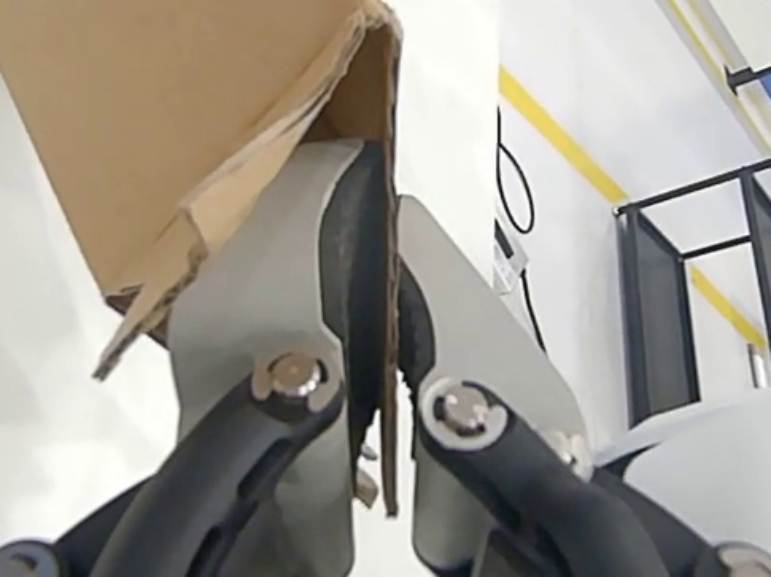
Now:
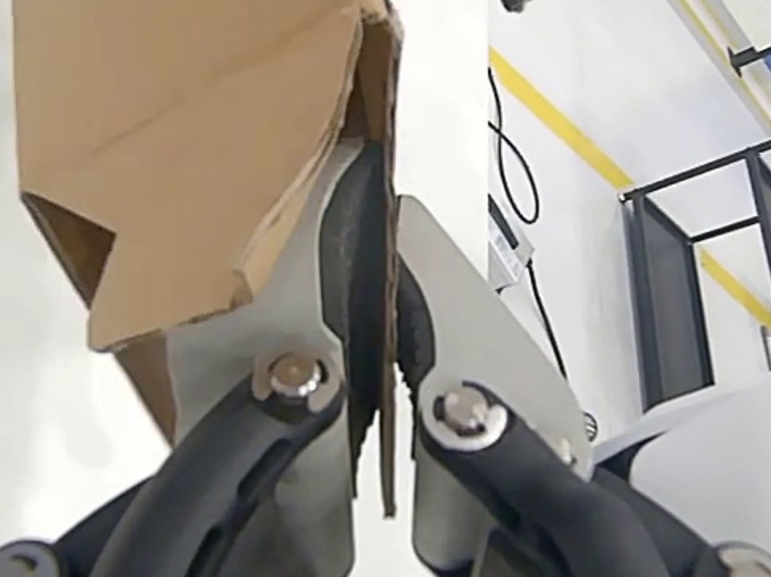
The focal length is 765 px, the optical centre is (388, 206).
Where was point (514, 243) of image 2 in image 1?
[509, 253]
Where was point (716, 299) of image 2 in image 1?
[705, 317]
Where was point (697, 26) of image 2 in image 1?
[695, 44]
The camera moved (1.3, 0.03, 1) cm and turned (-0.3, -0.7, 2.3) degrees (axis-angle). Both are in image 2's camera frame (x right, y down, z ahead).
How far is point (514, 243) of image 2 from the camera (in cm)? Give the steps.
Same point in image 1: (509, 253)
Lens distortion: small
With the camera's turn undone = (509, 253) rotated by (0.3, 0.7, -2.3) degrees = (520, 244)
Disparity in x = 520 - 514 = 6 px, too small to triangulate
Depth ~ 164.2 cm
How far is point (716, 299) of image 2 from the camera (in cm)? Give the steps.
Same point in image 1: (705, 317)
Lens distortion: small
With the camera's turn undone = (705, 317) rotated by (0.3, 0.7, -2.3) degrees = (720, 300)
Disparity in x = 720 - 716 = 4 px, too small to triangulate
Depth ~ 263.7 cm
